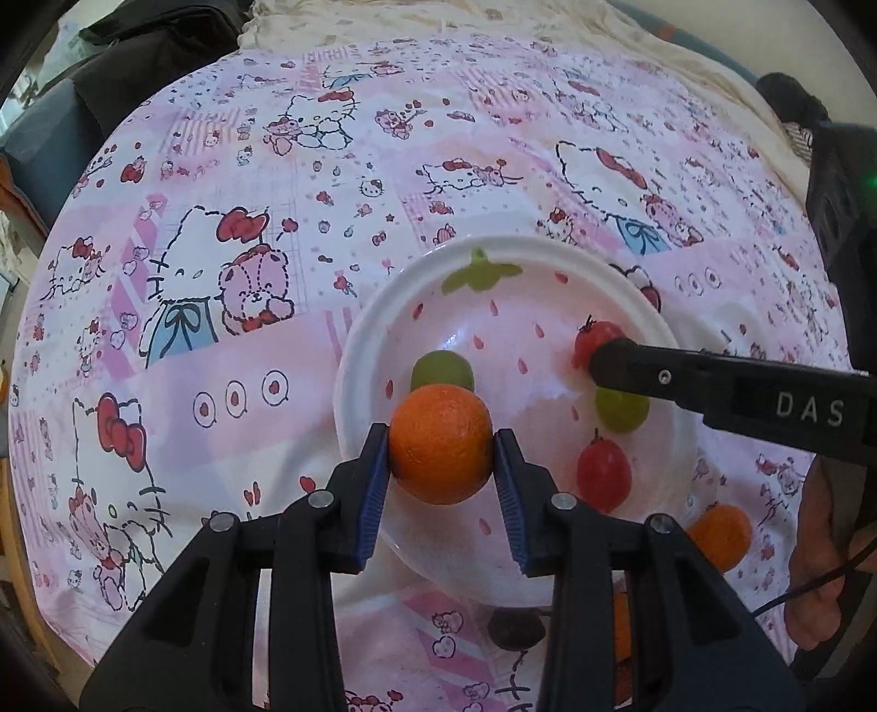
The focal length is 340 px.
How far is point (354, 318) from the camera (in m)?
0.166
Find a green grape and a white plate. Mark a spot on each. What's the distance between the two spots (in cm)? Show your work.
Green grape: at (443, 370), depth ≈ 15.3 cm
White plate: at (379, 323), depth ≈ 16.1 cm
Gap in the image plane ≈ 3.8 cm
Depth gap = 16.1 - 15.3 = 0.8 cm
Total distance = sqrt(gap in the image plane^2 + depth gap^2) = sqrt(3.8^2 + 0.8^2) = 3.9 cm
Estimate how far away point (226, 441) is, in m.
0.140
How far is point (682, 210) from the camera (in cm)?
23.4
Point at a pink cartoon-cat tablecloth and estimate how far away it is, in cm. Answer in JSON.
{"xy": [220, 165], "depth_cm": 21.1}
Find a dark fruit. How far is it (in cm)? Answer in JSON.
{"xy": [516, 627], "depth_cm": 11.0}
